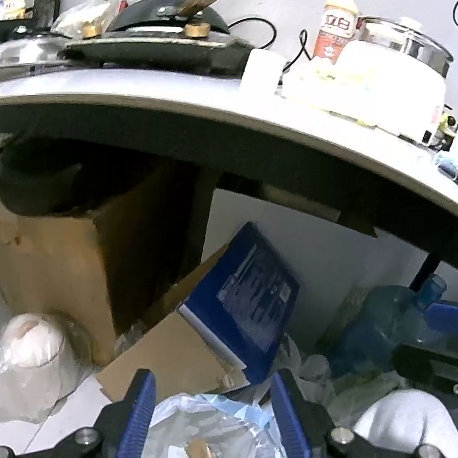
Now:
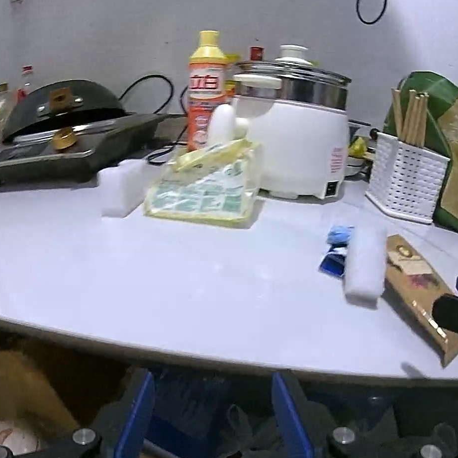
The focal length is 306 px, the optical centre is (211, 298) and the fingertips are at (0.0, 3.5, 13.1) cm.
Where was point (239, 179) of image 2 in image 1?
[368, 95]
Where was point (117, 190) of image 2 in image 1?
[267, 70]
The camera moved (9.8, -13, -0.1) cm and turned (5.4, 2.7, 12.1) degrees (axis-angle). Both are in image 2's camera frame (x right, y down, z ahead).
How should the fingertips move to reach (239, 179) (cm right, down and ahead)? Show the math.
Match in image 1: (368, 95)
Lens distortion: too large to triangulate
Depth ≈ 31.6 cm
Right of the camera ≈ 3.1 cm
Down from the camera ≈ -13.0 cm
Offset = (right, down, depth) - fingertips = (3.1, -13.0, 31.6) - (0.0, 3.5, 13.1) = (3.1, -16.5, 18.5) cm
Between the fingers? no
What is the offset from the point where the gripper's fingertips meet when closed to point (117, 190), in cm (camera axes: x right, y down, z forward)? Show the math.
Match in image 1: (267, 70)
Lens distortion: too large to triangulate
Depth ≈ 31.0 cm
Right of the camera ≈ -10.2 cm
Down from the camera ≈ -11.8 cm
Offset = (right, down, depth) - fingertips = (-10.2, -11.8, 31.0) - (0.0, 3.5, 13.1) = (-10.2, -15.3, 17.9) cm
Between the fingers? no
